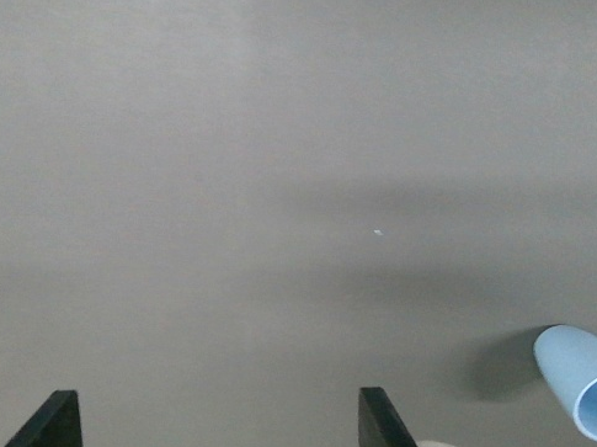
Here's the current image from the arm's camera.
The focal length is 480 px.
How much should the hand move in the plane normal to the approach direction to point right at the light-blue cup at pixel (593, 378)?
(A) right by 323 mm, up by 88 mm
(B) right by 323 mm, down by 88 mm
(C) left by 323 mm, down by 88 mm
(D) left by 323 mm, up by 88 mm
B
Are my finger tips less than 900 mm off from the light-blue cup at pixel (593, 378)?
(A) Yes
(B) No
A
